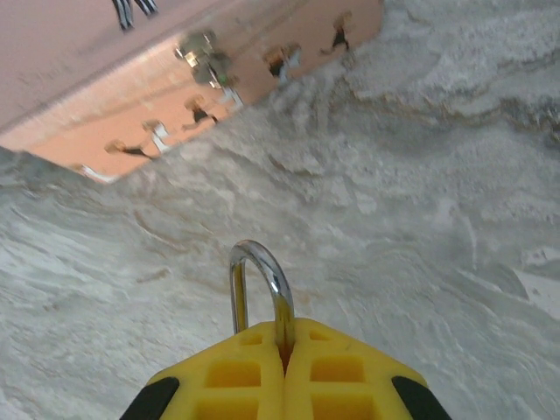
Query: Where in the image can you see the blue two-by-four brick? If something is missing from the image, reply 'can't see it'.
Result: can't see it
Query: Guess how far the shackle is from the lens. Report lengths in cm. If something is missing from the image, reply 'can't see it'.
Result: 7.9 centimetres
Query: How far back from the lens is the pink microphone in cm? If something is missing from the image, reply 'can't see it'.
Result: can't see it
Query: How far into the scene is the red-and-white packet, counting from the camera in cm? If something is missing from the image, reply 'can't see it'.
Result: can't see it
